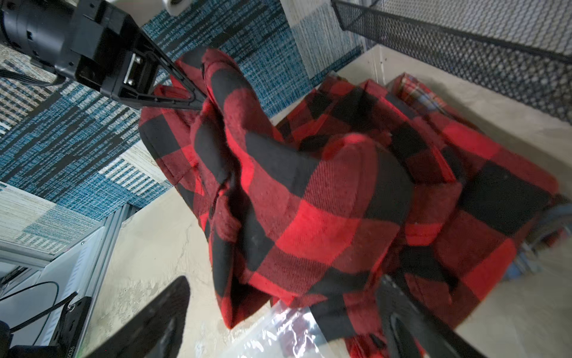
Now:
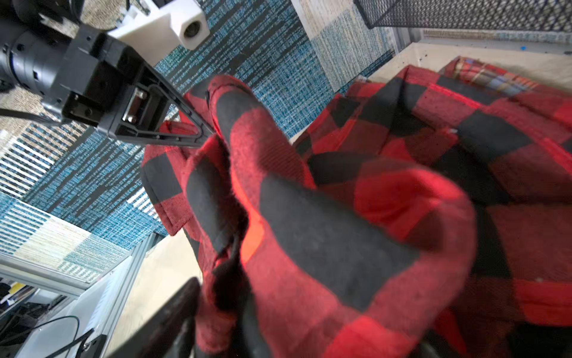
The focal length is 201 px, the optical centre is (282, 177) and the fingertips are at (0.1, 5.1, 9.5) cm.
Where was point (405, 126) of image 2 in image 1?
[361, 125]
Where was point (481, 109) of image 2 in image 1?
[407, 121]
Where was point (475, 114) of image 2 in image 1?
[403, 124]
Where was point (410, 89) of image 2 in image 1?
[368, 98]
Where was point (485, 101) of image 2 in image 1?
[410, 116]
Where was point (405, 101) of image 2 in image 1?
[363, 107]
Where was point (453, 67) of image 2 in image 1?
[400, 80]
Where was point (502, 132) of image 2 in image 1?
[414, 139]
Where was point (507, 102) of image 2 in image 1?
[421, 119]
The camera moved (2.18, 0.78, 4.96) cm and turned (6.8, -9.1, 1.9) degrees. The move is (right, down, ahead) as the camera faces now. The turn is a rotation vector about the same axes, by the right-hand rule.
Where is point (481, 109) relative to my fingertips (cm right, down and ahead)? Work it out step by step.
In image 1: (407, 121)
Lens distortion: small
Without the rotation = (407, 121) rotated by (-6.8, 9.1, -1.9) degrees = (450, 136)
Disparity in x = 450 - 481 = -31 px
Pixels from centre = 450 - 282 = 168 px
Depth = (focal length × move right - pixels from centre × move ahead) / disparity = (201 × 2.18 - 168 × 4.96) / (-31) = (438.18 - 833.28) / (-31) = -395.1 / (-31) = 12.7 cm
Right of the camera ≈ 12.6 cm
Down from the camera ≈ -4.0 cm
Offset = (right, down, depth) - fingertips = (12.6, -4.0, 12.7) - (0.1, 5.1, 9.5) = (12.5, -9.1, 3.2) cm
Between the fingers? no
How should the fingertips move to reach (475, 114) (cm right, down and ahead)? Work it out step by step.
In image 1: (403, 124)
Lens distortion: small
Without the rotation = (403, 124) rotated by (-6.8, 9.1, -1.9) degrees = (446, 139)
Disparity in x = 446 - 475 = -29 px
Pixels from centre = 446 - 282 = 164 px
Depth = (focal length × move right - pixels from centre × move ahead) / disparity = (201 × 2.18 - 164 × 4.96) / (-29) = (438.18 - 813.44) / (-29) = -375.26 / (-29) = 12.9 cm
Right of the camera ≈ 12.4 cm
Down from the camera ≈ -3.8 cm
Offset = (right, down, depth) - fingertips = (12.4, -3.8, 12.9) - (0.1, 5.1, 9.5) = (12.3, -8.9, 3.4) cm
Between the fingers? no
